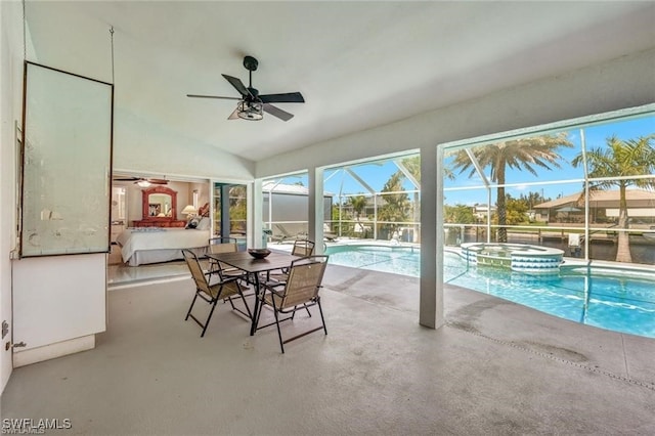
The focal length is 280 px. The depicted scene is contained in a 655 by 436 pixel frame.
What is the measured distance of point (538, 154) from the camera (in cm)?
712

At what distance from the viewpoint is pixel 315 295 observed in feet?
9.49

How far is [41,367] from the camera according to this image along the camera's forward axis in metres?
2.26

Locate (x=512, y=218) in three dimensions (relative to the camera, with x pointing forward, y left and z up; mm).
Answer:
(7797, -5182, -14)

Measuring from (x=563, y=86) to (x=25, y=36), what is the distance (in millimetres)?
4823

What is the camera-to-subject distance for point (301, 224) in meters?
12.1

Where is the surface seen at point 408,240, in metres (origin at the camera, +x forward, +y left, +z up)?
(9.10, -2.66, -0.72)

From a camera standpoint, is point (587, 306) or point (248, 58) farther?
point (587, 306)

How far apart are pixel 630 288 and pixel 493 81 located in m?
6.10

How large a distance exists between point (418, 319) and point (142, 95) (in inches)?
206

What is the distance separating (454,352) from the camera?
2.59 metres

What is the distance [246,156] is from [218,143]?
665mm

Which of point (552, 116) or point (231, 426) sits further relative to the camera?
point (552, 116)

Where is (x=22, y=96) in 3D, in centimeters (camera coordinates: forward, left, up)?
(231, 254, 101)

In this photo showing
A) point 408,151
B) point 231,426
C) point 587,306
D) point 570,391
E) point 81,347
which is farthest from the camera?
point 587,306

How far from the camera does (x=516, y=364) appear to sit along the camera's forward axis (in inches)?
94.1

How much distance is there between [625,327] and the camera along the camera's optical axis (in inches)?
148

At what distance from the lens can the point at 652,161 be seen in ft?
18.4

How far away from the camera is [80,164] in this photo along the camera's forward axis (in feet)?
8.20

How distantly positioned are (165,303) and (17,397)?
1.99 m

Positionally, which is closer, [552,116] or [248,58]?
[552,116]

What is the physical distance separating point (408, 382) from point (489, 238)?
700 centimetres

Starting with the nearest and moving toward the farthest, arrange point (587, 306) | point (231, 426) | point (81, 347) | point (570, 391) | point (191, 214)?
point (231, 426) < point (570, 391) < point (81, 347) < point (587, 306) < point (191, 214)
